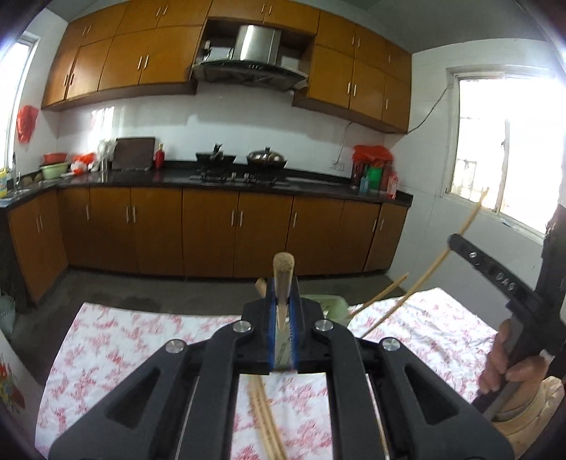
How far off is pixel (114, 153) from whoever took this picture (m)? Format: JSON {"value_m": 1.44}
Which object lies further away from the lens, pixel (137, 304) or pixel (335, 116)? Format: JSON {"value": "pixel (335, 116)"}
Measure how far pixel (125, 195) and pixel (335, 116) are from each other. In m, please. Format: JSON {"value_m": 1.96}
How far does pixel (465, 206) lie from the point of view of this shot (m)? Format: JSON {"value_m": 1.23}
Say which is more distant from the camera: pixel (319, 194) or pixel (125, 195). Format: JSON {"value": "pixel (319, 194)"}
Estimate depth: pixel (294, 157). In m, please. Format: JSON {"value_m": 1.97}
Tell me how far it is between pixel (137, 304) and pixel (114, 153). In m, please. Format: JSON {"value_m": 1.33}
